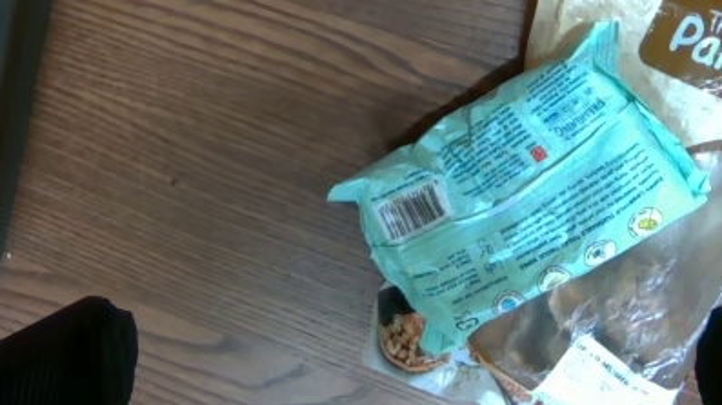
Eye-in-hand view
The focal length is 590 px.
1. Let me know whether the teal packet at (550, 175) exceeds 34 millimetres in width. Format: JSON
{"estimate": true}
